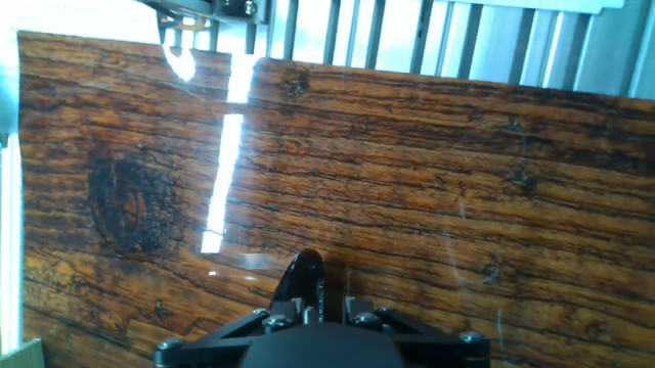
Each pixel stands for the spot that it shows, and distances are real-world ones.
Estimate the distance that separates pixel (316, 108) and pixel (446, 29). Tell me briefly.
About 13.1cm, straight-line.
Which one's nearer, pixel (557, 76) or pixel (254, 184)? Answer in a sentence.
Pixel (557, 76) is in front.
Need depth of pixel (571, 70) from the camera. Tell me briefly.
About 35.9cm.
